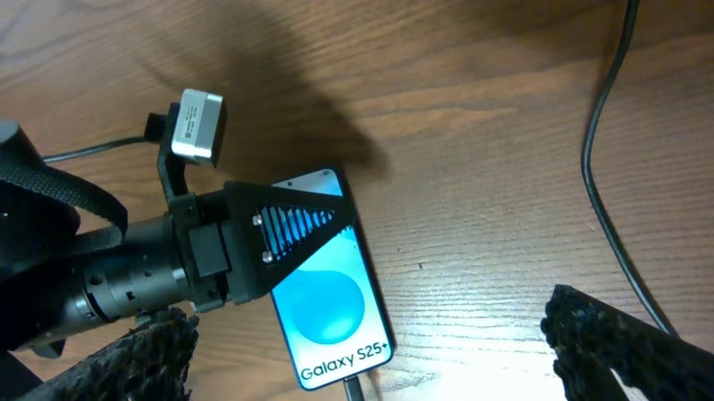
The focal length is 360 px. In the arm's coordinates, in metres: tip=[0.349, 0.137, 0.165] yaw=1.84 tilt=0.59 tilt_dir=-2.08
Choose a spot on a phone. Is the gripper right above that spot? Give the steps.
Phone: pixel (326, 296)
Where the gripper would land: (461, 242)
Gap right in the image ≈ -0.100 m
Gap up in the image ≈ -0.048 m
Image right, in the arm's axes = (cos(yaw), sin(yaw)) = (cos(1.84), sin(1.84)) = (-0.266, 0.964)
Image up, in the arm's axes = (-sin(yaw), cos(yaw)) = (-0.964, -0.266)
Move = gap right × image right + gap up × image up = -0.100 × (-0.266, 0.964) + (-0.048) × (-0.964, -0.266) = (0.073, -0.084) m
Goal = tip + move = (0.349, 0.137) + (0.073, -0.084) = (0.422, 0.053) m
Length of the move = √(0.073² + (-0.084)²) = 0.111 m
Lined up (within 0.02 m)? 0.111 ≥ 0.02, so no
